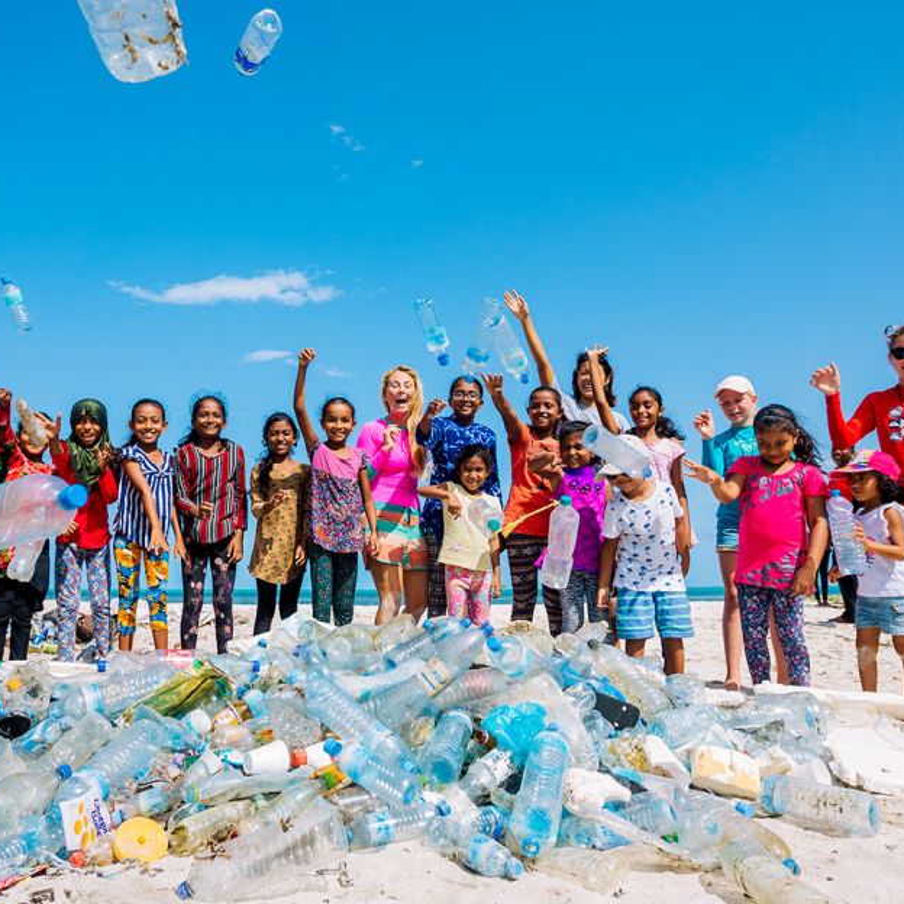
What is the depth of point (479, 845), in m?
2.59
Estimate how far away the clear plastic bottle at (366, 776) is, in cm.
291.6
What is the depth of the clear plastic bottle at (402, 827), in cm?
271.9
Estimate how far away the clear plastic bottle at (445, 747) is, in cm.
312.0
